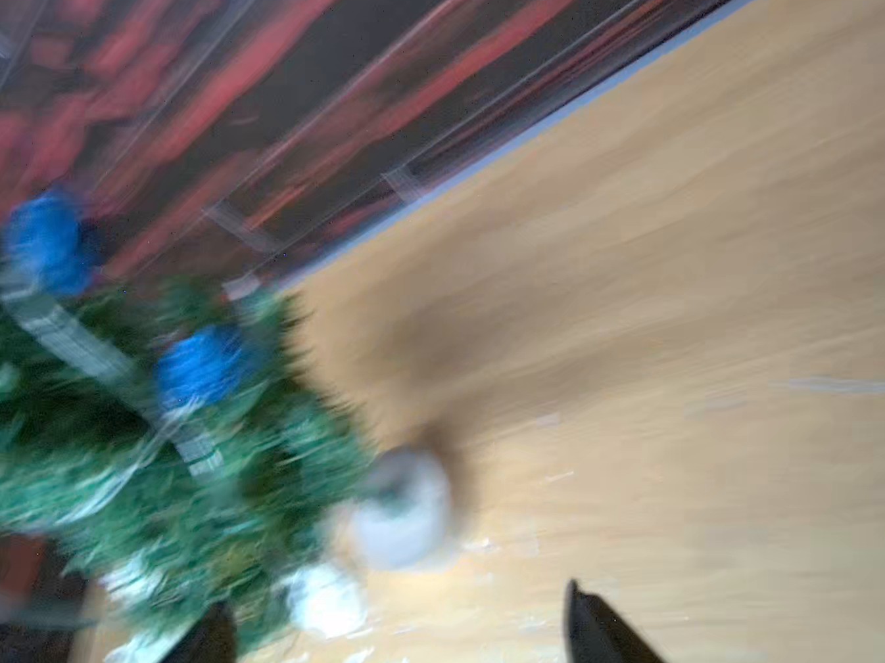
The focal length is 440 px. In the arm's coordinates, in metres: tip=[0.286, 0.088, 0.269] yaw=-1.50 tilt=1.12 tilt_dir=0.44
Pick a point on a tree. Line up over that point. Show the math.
Tree: at (31, 443)
Where the gripper would land: (649, 644)
Offset right in the image ~ -0.132 m
Offset up in the image ~ 0.055 m
Image right, in the arm's axes = (cos(yaw), sin(yaw)) = (cos(-1.50), sin(-1.50)) = (0.071, -0.997)
Image up, in the arm's axes = (-sin(yaw), cos(yaw)) = (0.997, 0.071)
Move = offset right * image right + offset up * image up = -0.132 * (0.071, -0.997) + 0.055 * (0.997, 0.071) = (0.045, 0.136) m
New position = tip + move = (0.286, 0.088) + (0.045, 0.136) = (0.331, 0.224) m
Length of the move = sqrt(0.045**2 + 0.136**2) = 0.143 m
Lined up before moving (within 0.02 m)? 0.143 >= 0.02, so no
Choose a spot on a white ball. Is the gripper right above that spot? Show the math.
White ball: at (329, 598)
Where the gripper would land: (649, 644)
Offset right in the image ~ -0.080 m
Offset up in the image ~ 0.013 m
Image right, in the arm's axes = (cos(yaw), sin(yaw)) = (cos(-1.50), sin(-1.50)) = (0.071, -0.997)
Image up, in the arm's axes = (-sin(yaw), cos(yaw)) = (0.997, 0.071)
Move = offset right * image right + offset up * image up = -0.080 * (0.071, -0.997) + 0.013 * (0.997, 0.071) = (0.007, 0.081) m
New position = tip + move = (0.286, 0.088) + (0.007, 0.081) = (0.293, 0.169) m
Length of the move = sqrt(0.007**2 + 0.081**2) = 0.081 m
Lined up (within 0.02 m)? 0.081 >= 0.02, so no
